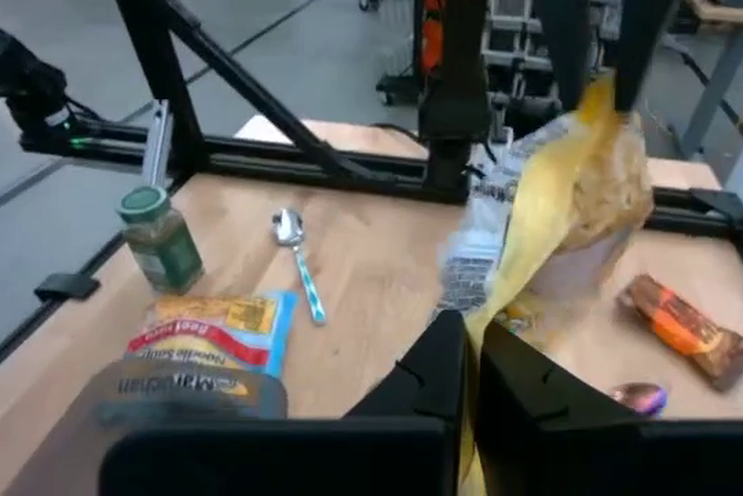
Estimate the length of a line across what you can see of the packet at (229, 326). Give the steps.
Physical size ~ 12.1 cm
Edges: (148, 315), (286, 335)
Size in pixels = sqrt((286 - 148)**2 + (335 - 315)**2) = 139 px
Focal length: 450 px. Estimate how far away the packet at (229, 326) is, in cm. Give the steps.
Depth = focal length * physical size / size in pixels = 450 * 12.1 / 139 = 39.2 cm
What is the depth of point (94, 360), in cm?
40.5
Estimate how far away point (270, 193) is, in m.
0.60
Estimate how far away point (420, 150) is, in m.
0.68
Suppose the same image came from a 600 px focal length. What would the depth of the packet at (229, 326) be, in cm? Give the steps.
Depth = focal length * physical size / size in pixels = 600 * 12.1 / 139 = 52.2 cm
